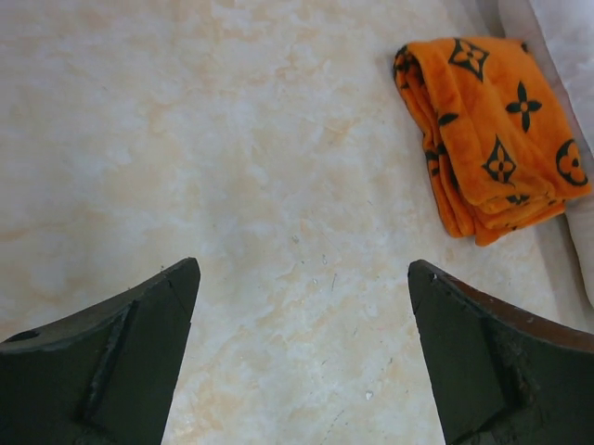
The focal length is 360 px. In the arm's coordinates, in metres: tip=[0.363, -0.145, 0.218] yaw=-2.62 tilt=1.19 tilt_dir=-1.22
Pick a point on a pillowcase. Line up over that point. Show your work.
Pillowcase: at (492, 129)
Where the gripper would land: (224, 302)
Gap right in the image ≈ 0.284 m
Gap up in the image ≈ 0.198 m
Image right, in the arm's axes = (cos(yaw), sin(yaw)) = (cos(-2.62), sin(-2.62)) = (-0.867, -0.498)
Image up, in the arm's axes = (-sin(yaw), cos(yaw)) = (0.498, -0.867)
Move = gap right × image right + gap up × image up = 0.284 × (-0.867, -0.498) + 0.198 × (0.498, -0.867) = (-0.148, -0.313) m
Target = tip + move = (0.363, -0.145) + (-0.148, -0.313) = (0.215, -0.458) m
Length of the move = √((-0.148)² + (-0.313)²) = 0.346 m
Lined up to begin with (within 0.02 m)? 0.346 ≥ 0.02, so no
